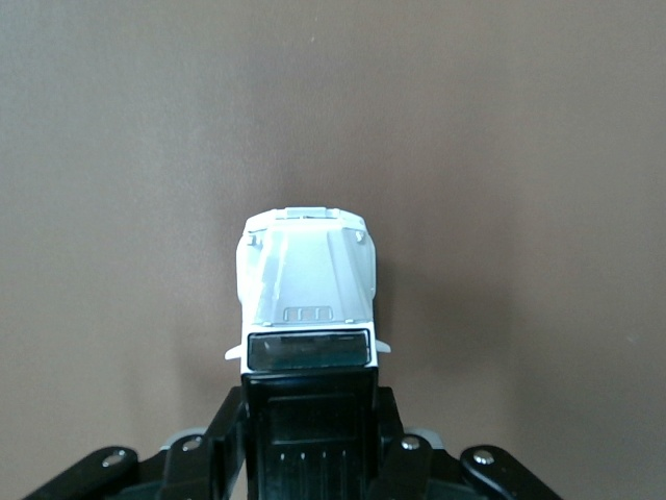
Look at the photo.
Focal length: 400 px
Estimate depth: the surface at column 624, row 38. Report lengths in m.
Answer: Close to 0.172 metres.
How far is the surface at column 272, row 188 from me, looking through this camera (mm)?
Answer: Looks like 165 millimetres.
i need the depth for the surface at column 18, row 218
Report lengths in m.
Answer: Estimated at 0.157 metres.
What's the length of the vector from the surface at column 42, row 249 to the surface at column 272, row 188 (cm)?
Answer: Somewhere around 9.4 centimetres.
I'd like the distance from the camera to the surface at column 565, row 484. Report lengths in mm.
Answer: About 187 millimetres.
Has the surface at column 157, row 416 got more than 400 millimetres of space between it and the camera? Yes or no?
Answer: No.
